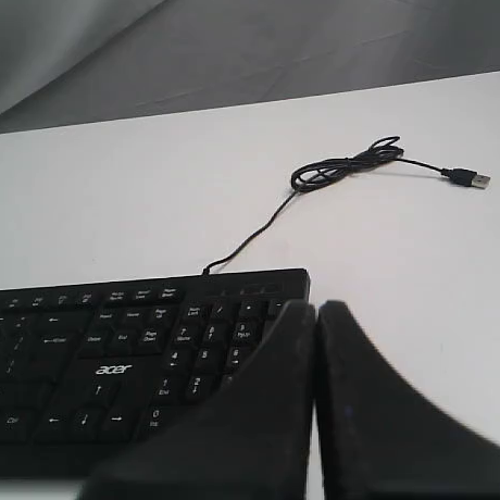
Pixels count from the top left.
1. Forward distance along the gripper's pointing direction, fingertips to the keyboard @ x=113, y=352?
18.8 cm
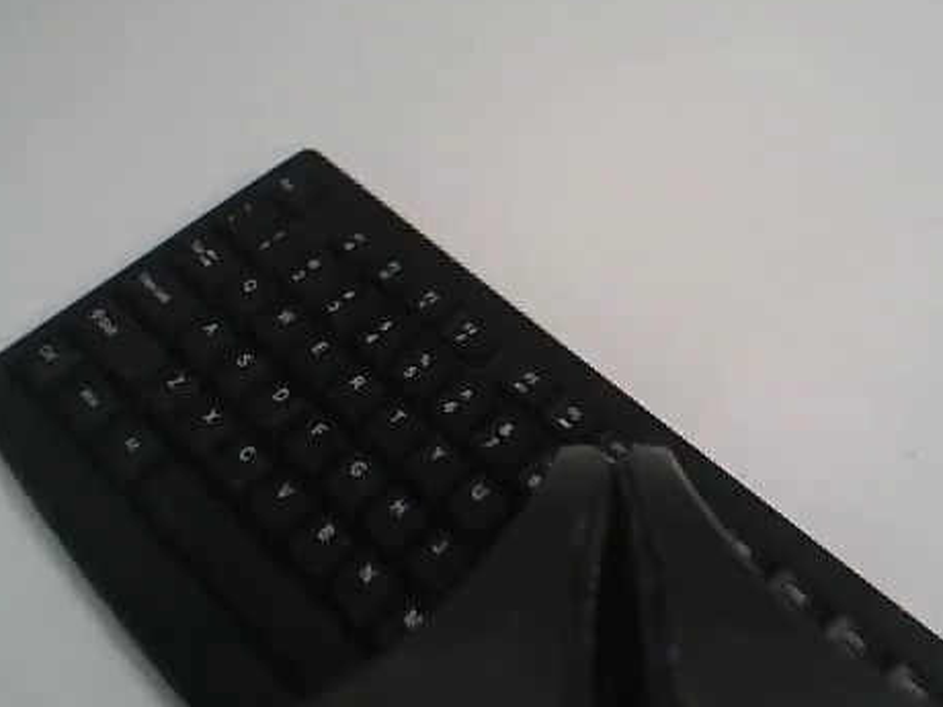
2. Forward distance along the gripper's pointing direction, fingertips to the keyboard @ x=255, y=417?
18.0 cm
